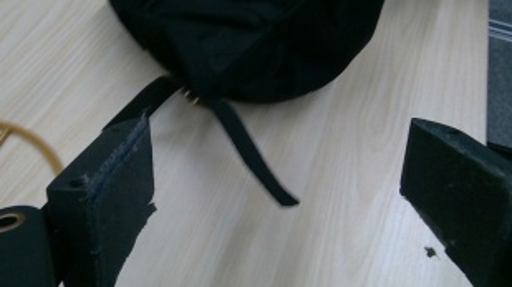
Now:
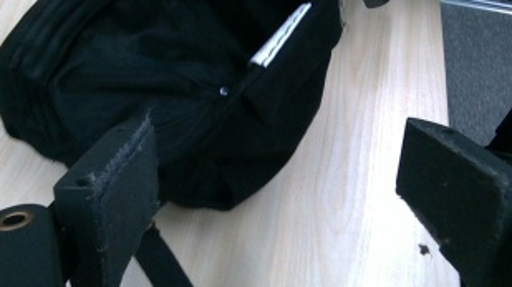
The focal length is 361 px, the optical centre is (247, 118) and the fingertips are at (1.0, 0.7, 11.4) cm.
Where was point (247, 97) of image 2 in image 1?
out of view
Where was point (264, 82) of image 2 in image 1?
out of view
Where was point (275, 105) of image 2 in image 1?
[343, 1]
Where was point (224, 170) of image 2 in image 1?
[292, 53]
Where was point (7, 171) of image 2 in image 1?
[103, 63]
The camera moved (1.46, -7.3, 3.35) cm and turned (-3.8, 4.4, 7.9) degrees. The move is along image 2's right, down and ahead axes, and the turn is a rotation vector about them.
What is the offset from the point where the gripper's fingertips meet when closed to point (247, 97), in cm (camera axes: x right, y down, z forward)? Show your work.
Match in image 1: out of view, so can't triangulate
Depth ≈ 13.9 cm
Right of the camera = (x − centre x) × depth / focal length = (247 − 247) × 13.9 / 361 = 0.0 cm
Down from the camera = (y − centre y) × depth / focal length = (97 − 118) × 13.9 / 361 = -0.8 cm
Offset = (right, down, depth) − fingertips = (0.0, -0.8, 13.9) − (1.0, 0.7, 11.4) = (-1.0, -1.5, 2.5) cm
Between the fingers? no
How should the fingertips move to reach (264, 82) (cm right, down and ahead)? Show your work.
Match in image 1: out of view, so can't triangulate
Depth ≈ 14.3 cm
Right of the camera = (x − centre x) × depth / focal length = (264 − 247) × 14.3 / 361 = 0.7 cm
Down from the camera = (y − centre y) × depth / focal length = (82 − 118) × 14.3 / 361 = -1.4 cm
Offset = (right, down, depth) − fingertips = (0.7, -1.4, 14.3) − (1.0, 0.7, 11.4) = (-0.3, -2.1, 2.9) cm
Between the fingers? no
